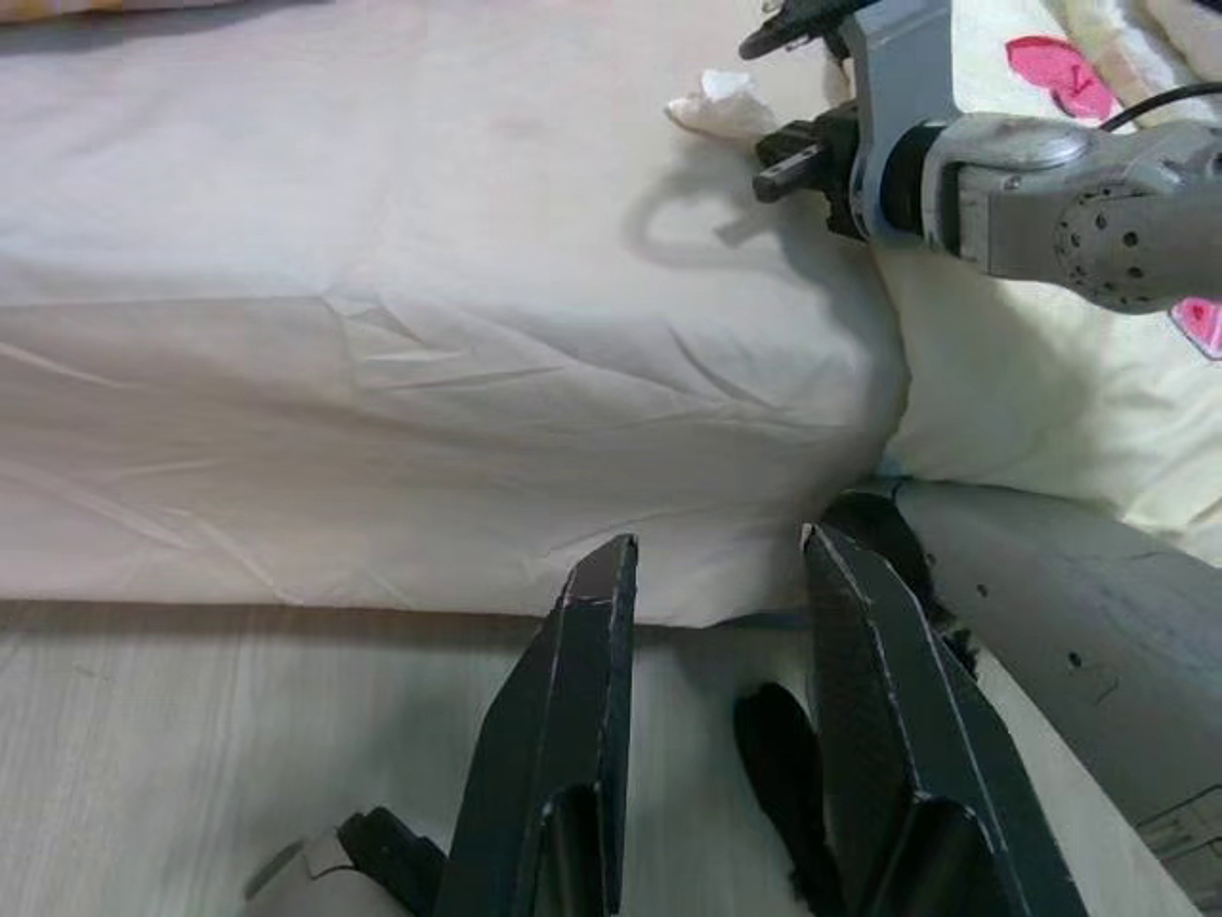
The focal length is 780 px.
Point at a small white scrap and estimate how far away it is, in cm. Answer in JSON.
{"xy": [722, 109], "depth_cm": 39.5}
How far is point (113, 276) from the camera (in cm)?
30.0
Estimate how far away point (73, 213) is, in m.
0.302
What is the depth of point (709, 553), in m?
0.445
